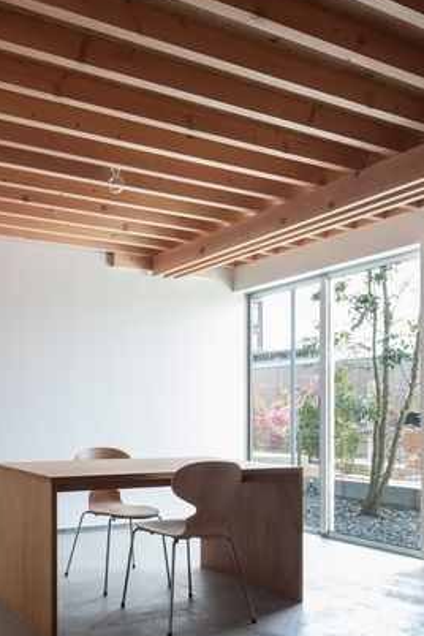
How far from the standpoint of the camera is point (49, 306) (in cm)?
715

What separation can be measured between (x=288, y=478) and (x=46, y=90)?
2681 millimetres

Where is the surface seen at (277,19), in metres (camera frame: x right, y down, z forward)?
(0.27, -1.23, 3.11)

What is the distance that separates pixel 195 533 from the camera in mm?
4139

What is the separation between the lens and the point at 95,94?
390 cm

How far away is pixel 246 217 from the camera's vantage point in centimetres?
629

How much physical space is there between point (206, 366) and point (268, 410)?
78 centimetres

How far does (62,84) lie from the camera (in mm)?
3772

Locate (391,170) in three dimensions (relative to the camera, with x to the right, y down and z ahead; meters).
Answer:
(1.11, -0.92, 4.76)

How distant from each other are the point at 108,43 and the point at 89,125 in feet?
2.71

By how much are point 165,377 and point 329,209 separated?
3142 mm

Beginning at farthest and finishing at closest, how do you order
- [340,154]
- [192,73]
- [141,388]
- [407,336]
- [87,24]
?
[141,388] > [407,336] > [340,154] > [192,73] > [87,24]

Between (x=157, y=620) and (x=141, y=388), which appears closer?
(x=157, y=620)

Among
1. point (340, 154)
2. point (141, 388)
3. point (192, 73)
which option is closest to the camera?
point (192, 73)

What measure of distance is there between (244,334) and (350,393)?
1.79 metres

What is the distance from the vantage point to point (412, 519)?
631cm

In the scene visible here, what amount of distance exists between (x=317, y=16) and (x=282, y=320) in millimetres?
4851

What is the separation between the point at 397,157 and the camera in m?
4.70

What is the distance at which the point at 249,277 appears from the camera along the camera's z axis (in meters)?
8.11

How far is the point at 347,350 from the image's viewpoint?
700 cm

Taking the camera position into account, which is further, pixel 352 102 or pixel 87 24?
pixel 352 102

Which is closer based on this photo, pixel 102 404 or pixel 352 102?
pixel 352 102

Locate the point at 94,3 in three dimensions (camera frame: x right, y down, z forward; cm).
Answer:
(-48, -128, 302)
